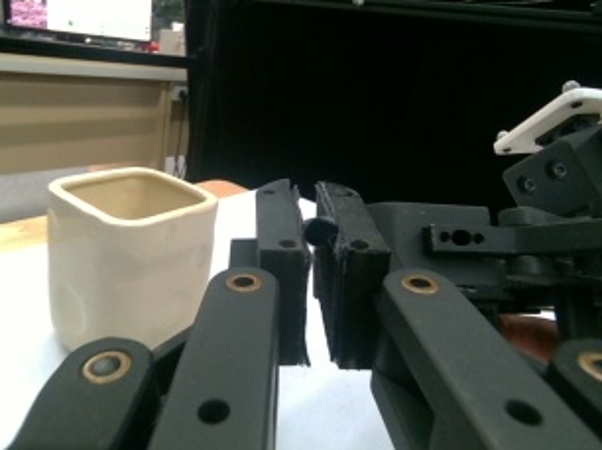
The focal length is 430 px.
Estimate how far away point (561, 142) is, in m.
0.17
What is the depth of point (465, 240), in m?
0.13
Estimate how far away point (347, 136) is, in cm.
132.3
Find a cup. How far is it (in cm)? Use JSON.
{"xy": [103, 281], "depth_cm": 22.7}
